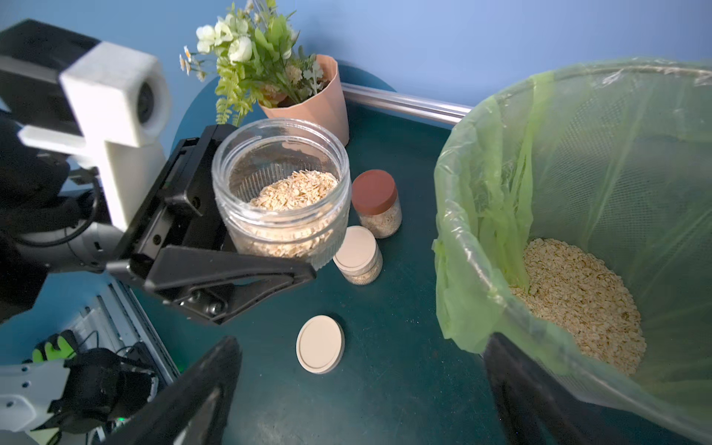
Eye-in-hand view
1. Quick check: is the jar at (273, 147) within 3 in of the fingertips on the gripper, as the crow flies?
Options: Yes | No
No
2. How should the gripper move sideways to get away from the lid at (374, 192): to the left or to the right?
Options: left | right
left
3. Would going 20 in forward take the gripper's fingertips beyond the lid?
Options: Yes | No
Yes
